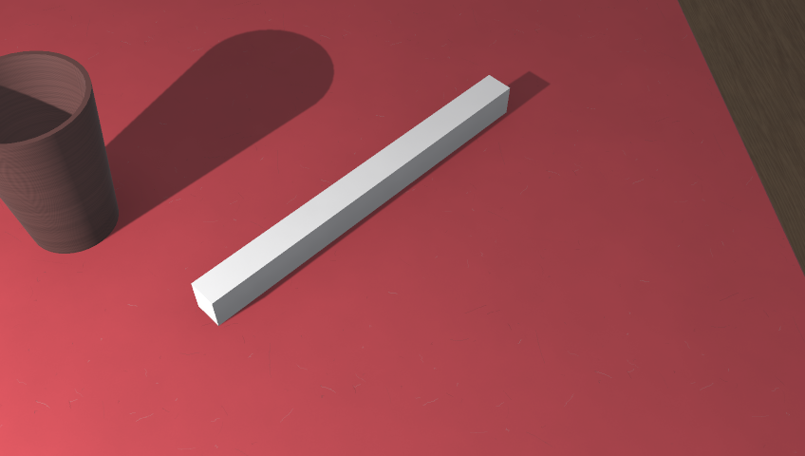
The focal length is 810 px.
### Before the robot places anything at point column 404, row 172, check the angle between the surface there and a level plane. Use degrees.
90

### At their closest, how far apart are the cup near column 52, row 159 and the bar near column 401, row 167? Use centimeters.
7.9

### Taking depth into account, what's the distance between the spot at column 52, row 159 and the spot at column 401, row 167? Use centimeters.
20.4

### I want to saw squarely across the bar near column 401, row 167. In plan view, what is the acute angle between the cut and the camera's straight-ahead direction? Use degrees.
45

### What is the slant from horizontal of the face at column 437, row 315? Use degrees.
0

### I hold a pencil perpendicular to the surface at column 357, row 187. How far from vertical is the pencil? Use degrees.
0

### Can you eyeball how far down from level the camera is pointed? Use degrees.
51

